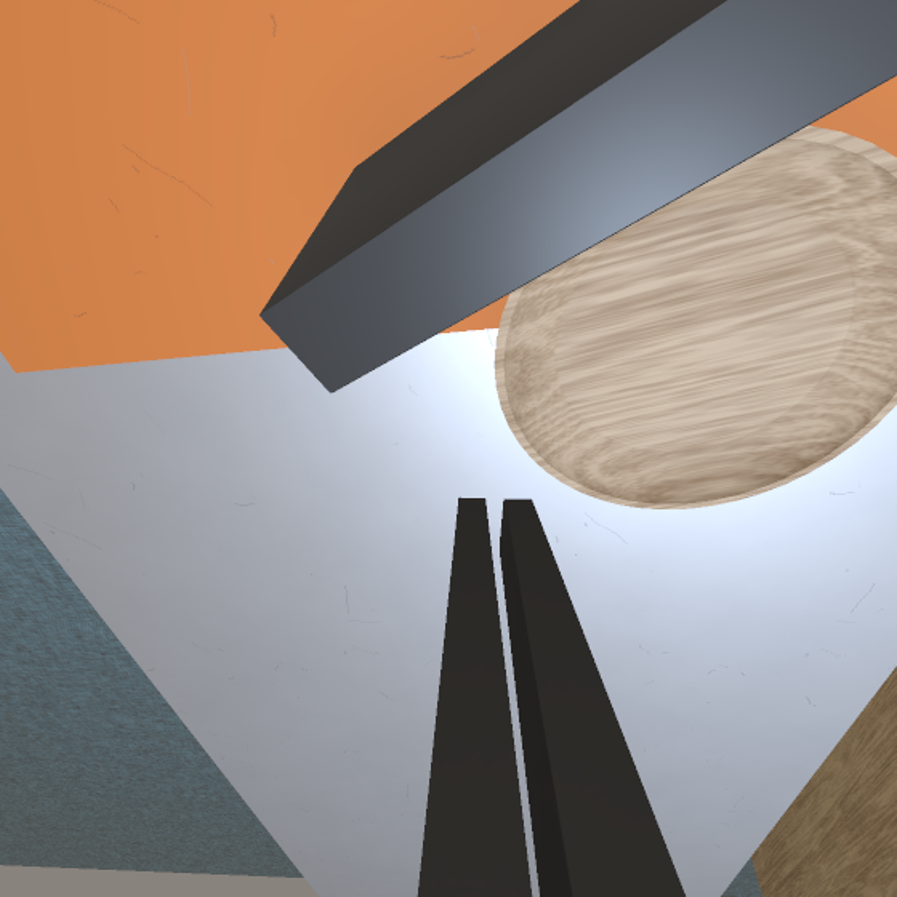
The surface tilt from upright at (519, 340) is 58 deg.
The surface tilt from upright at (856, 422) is 50 deg.
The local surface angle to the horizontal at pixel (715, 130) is 0 deg.
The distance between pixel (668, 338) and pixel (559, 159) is 16.1 cm.
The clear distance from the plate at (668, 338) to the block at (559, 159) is 2.3 cm.
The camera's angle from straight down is 40 deg.
